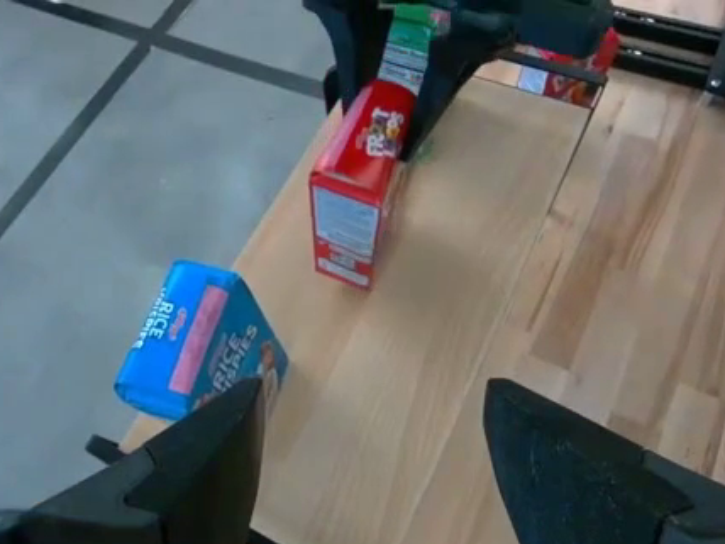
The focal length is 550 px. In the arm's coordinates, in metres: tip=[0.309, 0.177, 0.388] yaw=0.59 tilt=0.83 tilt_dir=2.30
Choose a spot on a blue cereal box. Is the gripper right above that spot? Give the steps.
Blue cereal box: at (205, 346)
Where the gripper would land: (412, 526)
Error right in the image ≈ -0.089 m
Error up in the image ≈ 0.070 m
Image right, in the arm's axes = (cos(yaw), sin(yaw)) = (cos(0.59), sin(0.59)) = (0.831, 0.556)
Image up, in the arm's axes = (-sin(yaw), cos(yaw)) = (-0.556, 0.831)
Move = error right × image right + error up × image up = -0.089 × (0.831, 0.556) + 0.070 × (-0.556, 0.831) = (-0.113, 0.009) m
Goal = tip + move = (0.309, 0.177) + (-0.113, 0.009) = (0.196, 0.186) m
Distance to move = √((-0.113)² + 0.009²) = 0.113 m
Lined up (within 0.02 m)? 0.113 ≥ 0.02, so no
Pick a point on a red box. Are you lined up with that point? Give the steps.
Red box: at (356, 168)
Where the gripper would land: (412, 526)
Error right in the image ≈ -0.014 m
Error up in the image ≈ 0.156 m
Image right, in the arm's axes = (cos(yaw), sin(yaw)) = (cos(0.59), sin(0.59)) = (0.831, 0.556)
Image up, in the arm's axes = (-sin(yaw), cos(yaw)) = (-0.556, 0.831)
Move = error right × image right + error up × image up = -0.014 × (0.831, 0.556) + 0.156 × (-0.556, 0.831) = (-0.098, 0.122) m
Goal = tip + move = (0.309, 0.177) + (-0.098, 0.122) = (0.211, 0.299) m
Distance to move = √((-0.098)² + 0.122²) = 0.156 m
Lined up (within 0.02 m)? 0.156 ≥ 0.02, so no
